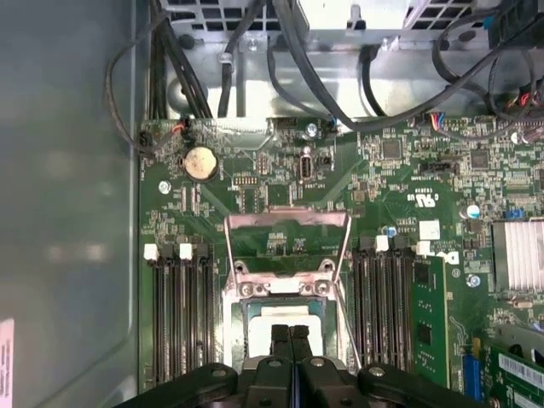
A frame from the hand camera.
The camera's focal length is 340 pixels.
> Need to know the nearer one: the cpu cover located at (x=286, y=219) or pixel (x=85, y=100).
pixel (x=85, y=100)
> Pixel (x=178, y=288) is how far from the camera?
207 millimetres
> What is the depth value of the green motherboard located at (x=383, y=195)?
217 millimetres
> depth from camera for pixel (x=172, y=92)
235 millimetres
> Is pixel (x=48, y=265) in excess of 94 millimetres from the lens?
yes
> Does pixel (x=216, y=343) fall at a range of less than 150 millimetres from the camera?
no
